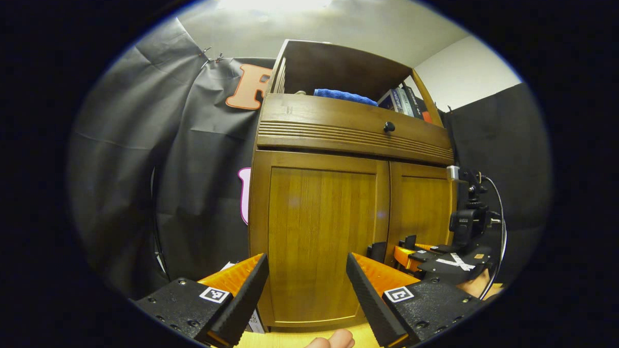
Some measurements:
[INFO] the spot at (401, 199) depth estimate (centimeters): 30
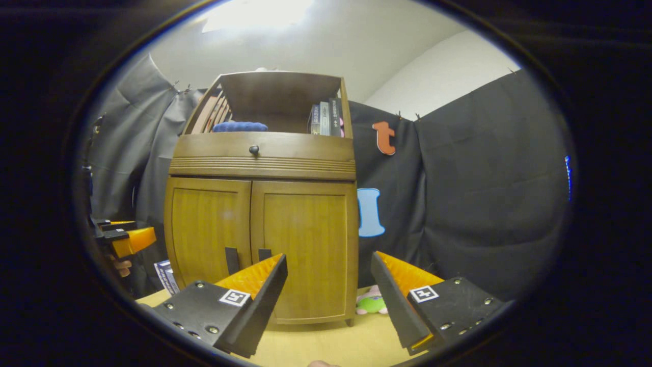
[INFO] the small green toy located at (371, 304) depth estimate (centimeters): 48
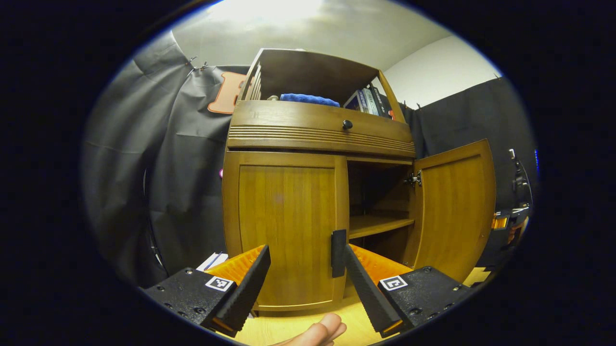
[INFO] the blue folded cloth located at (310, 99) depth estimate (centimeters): 37
